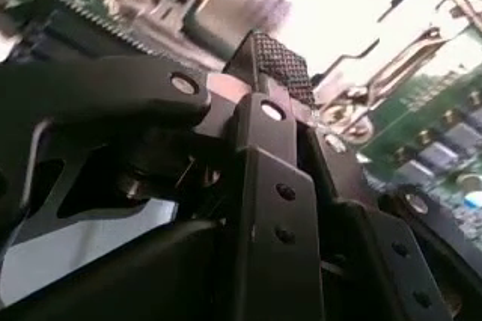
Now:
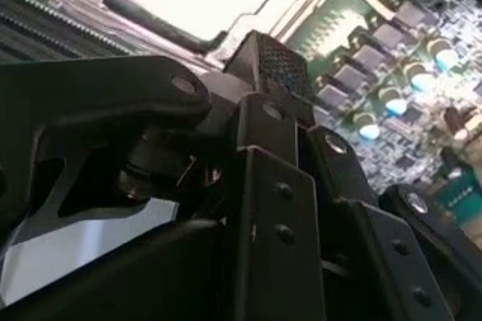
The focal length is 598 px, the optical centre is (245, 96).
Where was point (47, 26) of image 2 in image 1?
[113, 49]
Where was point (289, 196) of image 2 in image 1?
on the gripper
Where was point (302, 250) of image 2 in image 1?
on the gripper
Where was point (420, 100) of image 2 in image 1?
out of view
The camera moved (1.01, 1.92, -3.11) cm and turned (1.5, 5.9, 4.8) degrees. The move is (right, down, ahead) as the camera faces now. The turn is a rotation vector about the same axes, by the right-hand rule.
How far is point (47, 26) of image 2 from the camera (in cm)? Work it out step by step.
Same point in image 1: (113, 49)
Lens distortion: small
With the camera's turn undone = (113, 49) rotated by (-1.5, -5.9, -4.8) degrees = (44, 78)
Parallax in y = 78 − 26 = 52 px
Pixels from centre = 78 − 96 = -18 px
Depth = (focal length × move down − pixels from centre × move ahead) / parallax = (598 × 1.92 − (-18) × (-3.11)) / 52 = (1148.16 − 55.98) / 52 = 1092.18 / 52 = 21.0 cm
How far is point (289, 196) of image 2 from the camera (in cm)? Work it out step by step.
Same point in image 1: it moves with the camera, so can't triangulate
Depth by eye ≈ 9.2 cm
